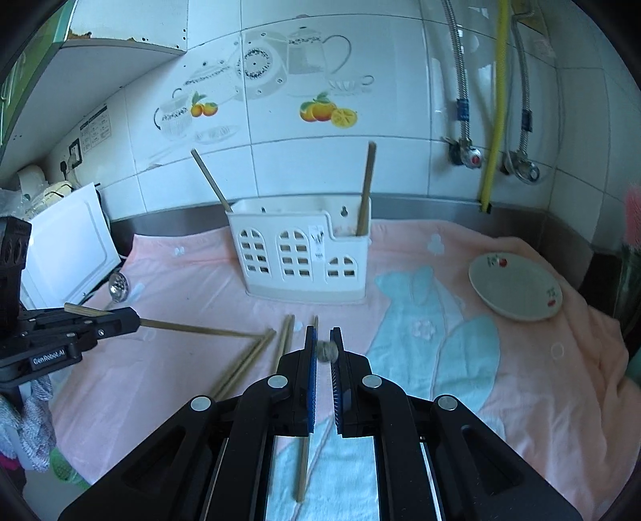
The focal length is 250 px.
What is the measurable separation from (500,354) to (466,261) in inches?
8.20

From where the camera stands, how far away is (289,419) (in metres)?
0.064

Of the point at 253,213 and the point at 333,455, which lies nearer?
the point at 333,455

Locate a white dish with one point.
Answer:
(517,287)

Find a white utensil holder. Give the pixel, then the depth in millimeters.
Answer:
[301, 256], 326 millimeters

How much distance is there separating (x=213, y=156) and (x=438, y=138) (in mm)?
435

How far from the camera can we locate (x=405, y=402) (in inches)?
2.48

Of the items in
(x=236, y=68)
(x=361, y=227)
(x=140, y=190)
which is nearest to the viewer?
(x=361, y=227)

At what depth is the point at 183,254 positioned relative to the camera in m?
0.496

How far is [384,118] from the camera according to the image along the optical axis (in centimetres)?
35.5

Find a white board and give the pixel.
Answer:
[67, 249]

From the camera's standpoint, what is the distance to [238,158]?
42.7cm

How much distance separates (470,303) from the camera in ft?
1.094

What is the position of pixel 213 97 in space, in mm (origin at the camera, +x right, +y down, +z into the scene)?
(-204, -336, 355)

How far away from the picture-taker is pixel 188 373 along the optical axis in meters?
0.262

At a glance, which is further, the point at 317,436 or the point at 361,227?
the point at 361,227

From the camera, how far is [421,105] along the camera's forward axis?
0.329m

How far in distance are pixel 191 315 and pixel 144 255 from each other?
31.8 cm

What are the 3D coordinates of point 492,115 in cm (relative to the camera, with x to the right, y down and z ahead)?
(32.3, -29.3, 30.4)

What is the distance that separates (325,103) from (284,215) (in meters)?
0.236

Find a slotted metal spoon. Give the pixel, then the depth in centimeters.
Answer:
(118,287), 38.8 centimeters
